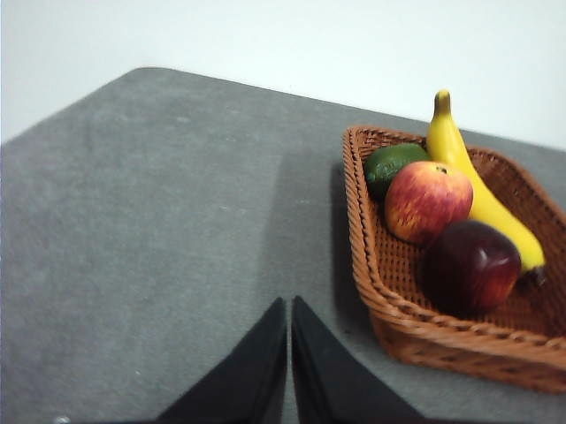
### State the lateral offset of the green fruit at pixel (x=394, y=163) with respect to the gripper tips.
right by 3.9 inches

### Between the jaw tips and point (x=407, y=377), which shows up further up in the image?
the jaw tips

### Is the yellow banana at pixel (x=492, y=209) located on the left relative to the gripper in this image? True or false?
false

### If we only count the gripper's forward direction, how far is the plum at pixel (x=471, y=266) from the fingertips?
around 5.3 inches

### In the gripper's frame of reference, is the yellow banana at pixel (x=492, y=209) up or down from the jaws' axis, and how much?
down by 2.0 inches

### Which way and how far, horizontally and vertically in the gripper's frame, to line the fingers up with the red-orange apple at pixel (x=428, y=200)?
right by 4.4 inches, down by 1.3 inches

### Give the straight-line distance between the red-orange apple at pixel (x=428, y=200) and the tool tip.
around 9.2 inches

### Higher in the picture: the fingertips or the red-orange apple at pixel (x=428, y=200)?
the red-orange apple at pixel (x=428, y=200)

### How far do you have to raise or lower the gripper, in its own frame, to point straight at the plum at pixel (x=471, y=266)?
down by 2.2 inches

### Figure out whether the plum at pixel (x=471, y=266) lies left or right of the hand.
right

